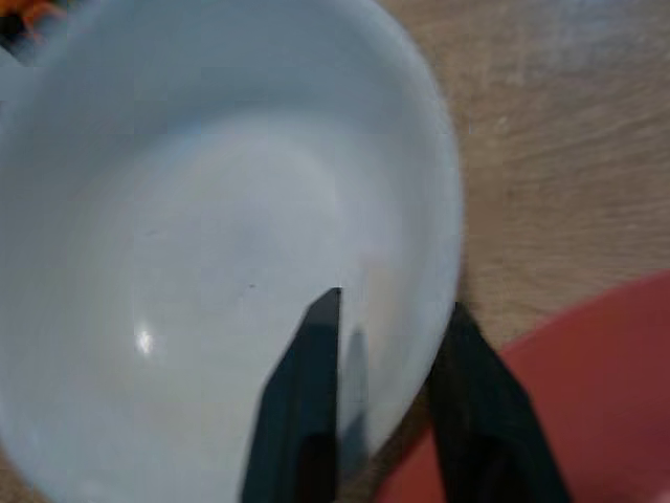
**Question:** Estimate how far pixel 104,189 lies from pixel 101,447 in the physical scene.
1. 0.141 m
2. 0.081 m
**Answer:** 2.

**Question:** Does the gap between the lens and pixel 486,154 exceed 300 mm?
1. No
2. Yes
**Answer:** 1.

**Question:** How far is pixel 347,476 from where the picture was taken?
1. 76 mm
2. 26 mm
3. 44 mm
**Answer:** 1.

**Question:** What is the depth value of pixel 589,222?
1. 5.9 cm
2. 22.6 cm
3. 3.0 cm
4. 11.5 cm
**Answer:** 4.

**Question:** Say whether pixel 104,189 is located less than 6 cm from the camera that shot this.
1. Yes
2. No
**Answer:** 2.

